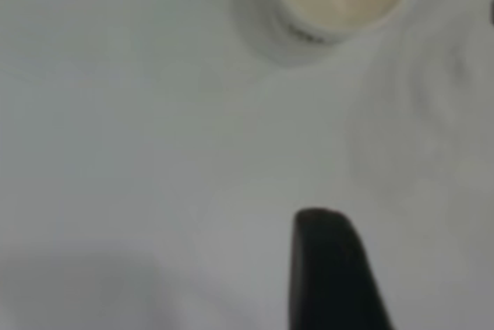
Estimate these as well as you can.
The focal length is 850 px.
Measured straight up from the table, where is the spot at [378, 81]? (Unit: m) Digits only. 0.000
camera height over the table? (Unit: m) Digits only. 0.637
